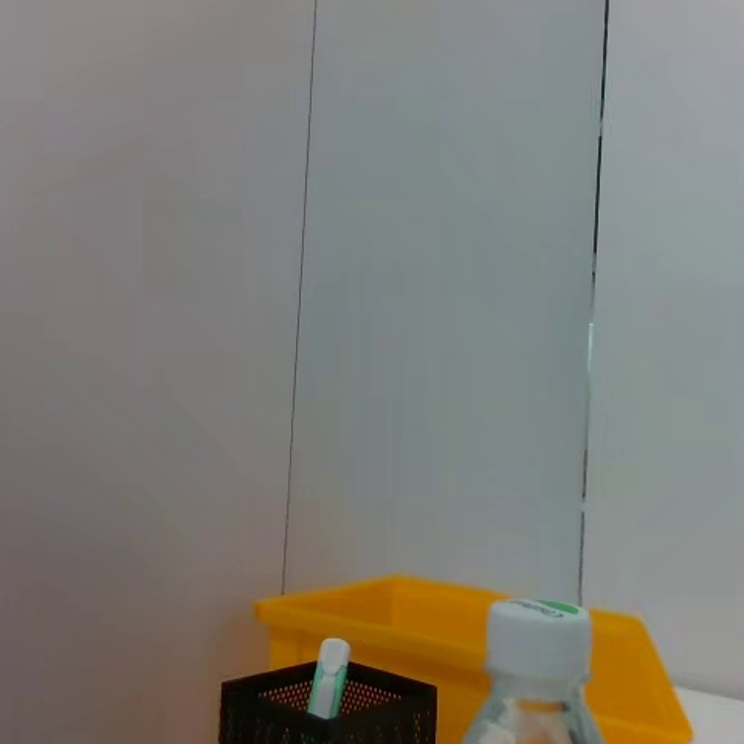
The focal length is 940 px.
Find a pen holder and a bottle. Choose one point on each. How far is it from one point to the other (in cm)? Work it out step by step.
Pen holder: at (386, 709), depth ≈ 41.4 cm
Bottle: at (538, 662), depth ≈ 27.6 cm
Difference across the image ≈ 8.0 cm
Depth difference = 41.4 - 27.6 = 13.8 cm
Straight-line distance = √(difference across the image² + depth difference²) = √(8.0² + 13.8²) = 16.0 cm
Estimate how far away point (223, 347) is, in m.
0.565
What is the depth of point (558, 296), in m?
0.905
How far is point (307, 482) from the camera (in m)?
0.628
